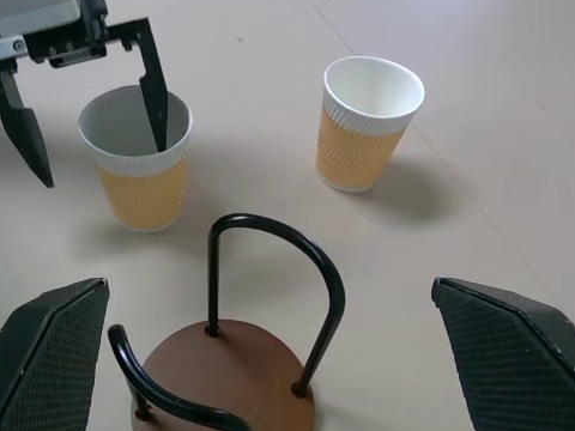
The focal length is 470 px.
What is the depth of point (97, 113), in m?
0.314
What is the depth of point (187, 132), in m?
0.298
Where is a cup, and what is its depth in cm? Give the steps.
Position in the image: (374, 96)
Endpoints: (363, 189), (377, 57)
Size in the image = sqrt((377 - 363)**2 + (189 - 57)**2) = 133 px
Real size ~ 10.1 cm
Depth = focal length * real size / size in the image = 470 * 10.1 / 133 = 35.7 cm
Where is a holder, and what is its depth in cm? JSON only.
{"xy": [217, 381], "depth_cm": 27.7}
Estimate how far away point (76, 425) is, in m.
0.081
